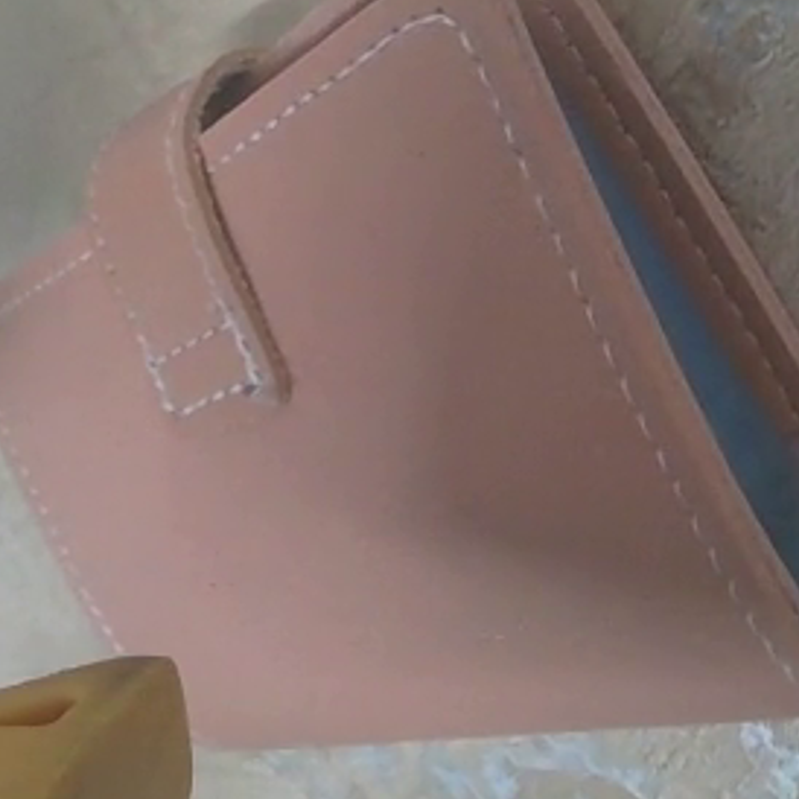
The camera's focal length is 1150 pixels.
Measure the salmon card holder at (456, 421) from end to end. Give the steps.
Actual size ≈ 7.3 cm
Edge pixels: (202, 75), (605, 727)
Size in pixels = sqrt((605 - 202)^2 + (727 - 75)^2) = 766 px
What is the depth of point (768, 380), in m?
0.100
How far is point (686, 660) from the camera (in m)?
0.093
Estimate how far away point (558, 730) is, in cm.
11.0
